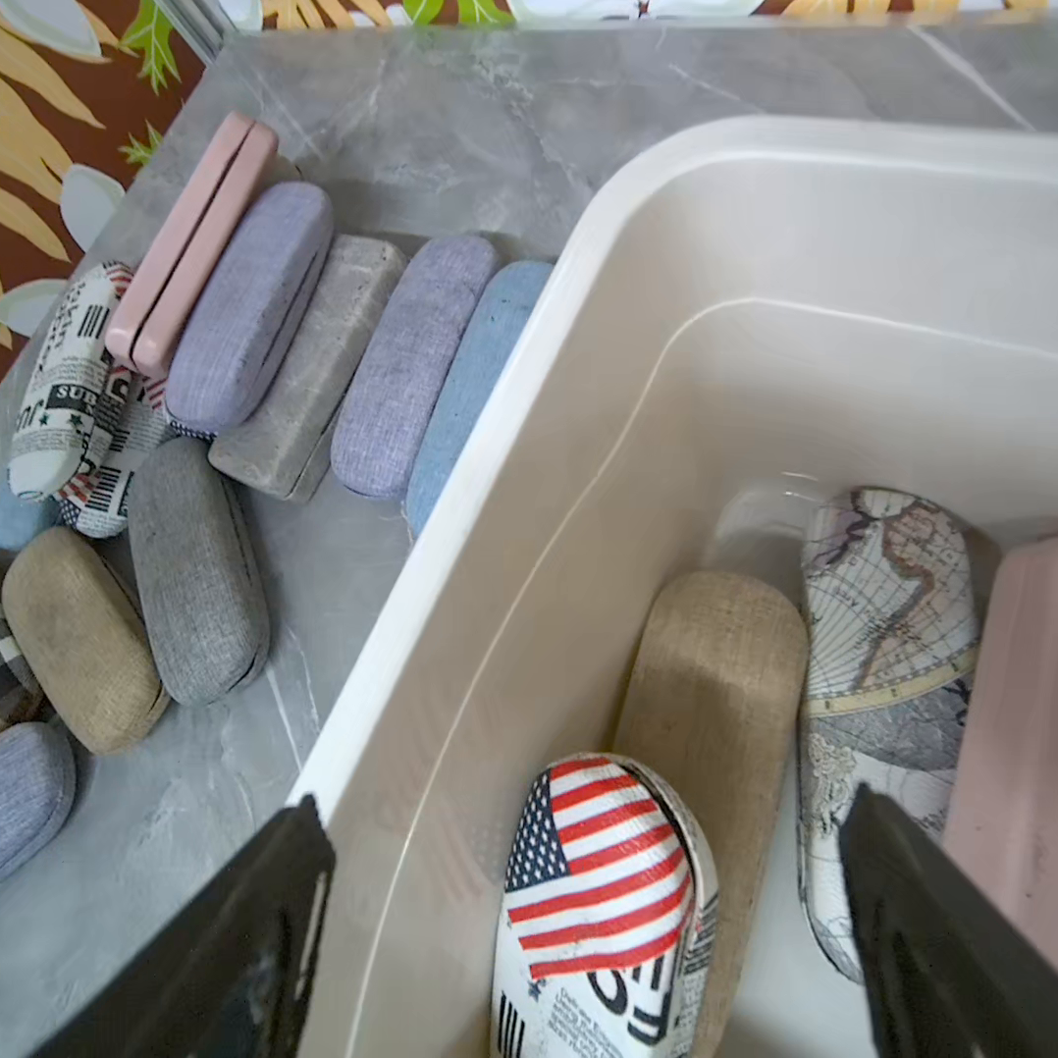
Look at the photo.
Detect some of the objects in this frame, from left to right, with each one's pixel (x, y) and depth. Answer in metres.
1. pink glasses case: [143, 334]; 0.381 m
2. map print glasses case: [891, 614]; 0.240 m

